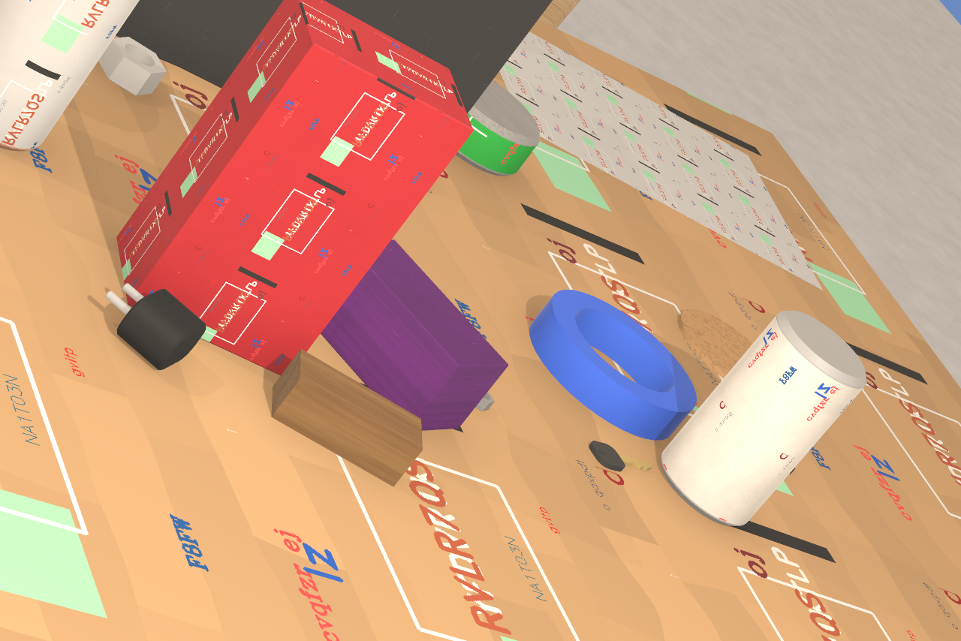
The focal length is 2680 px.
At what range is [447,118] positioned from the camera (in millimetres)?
1323

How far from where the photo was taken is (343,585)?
4.124 feet

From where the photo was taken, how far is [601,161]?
2000mm

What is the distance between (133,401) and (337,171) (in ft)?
0.513

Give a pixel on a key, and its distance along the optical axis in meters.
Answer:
[615, 458], 1.566 meters

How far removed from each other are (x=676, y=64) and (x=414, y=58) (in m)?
4.034

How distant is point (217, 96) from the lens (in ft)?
4.465

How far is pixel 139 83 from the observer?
155.7 cm

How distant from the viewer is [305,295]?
1.365 meters

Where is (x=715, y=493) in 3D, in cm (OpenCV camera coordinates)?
(13.9, 10.2, 157.8)

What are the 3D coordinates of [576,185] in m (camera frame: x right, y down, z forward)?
(0.069, -0.097, 1.923)

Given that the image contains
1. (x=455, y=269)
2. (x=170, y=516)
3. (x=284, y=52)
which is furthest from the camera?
(x=455, y=269)

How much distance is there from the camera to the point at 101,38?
137.7 cm

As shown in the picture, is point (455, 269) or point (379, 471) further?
point (455, 269)

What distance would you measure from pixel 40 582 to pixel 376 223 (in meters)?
0.318

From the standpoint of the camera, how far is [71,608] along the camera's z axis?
3.619 ft

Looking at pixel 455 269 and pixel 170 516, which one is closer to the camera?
pixel 170 516

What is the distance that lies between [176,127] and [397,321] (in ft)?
0.709
